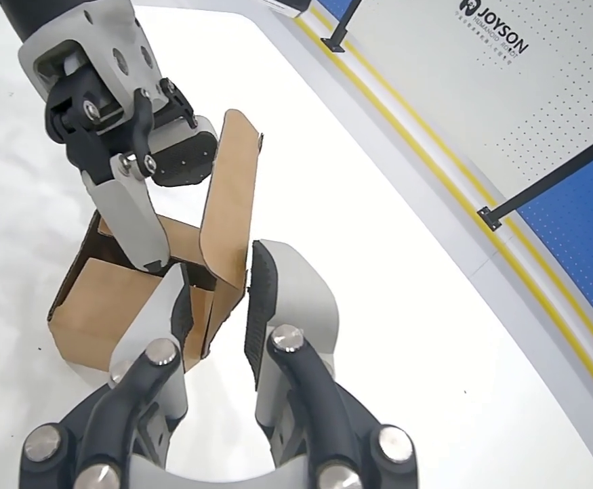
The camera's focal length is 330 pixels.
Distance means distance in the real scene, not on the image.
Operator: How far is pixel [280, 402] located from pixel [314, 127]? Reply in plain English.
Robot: The actual distance between pixel [280, 402] and pixel [314, 127] is close to 44.3 cm.
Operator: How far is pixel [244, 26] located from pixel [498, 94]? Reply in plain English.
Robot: The actual distance between pixel [244, 26] and pixel [498, 94] is close to 169.8 cm.
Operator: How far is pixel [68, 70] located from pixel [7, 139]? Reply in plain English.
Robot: The actual distance between pixel [68, 70] and pixel [7, 139] is close to 19.7 cm.
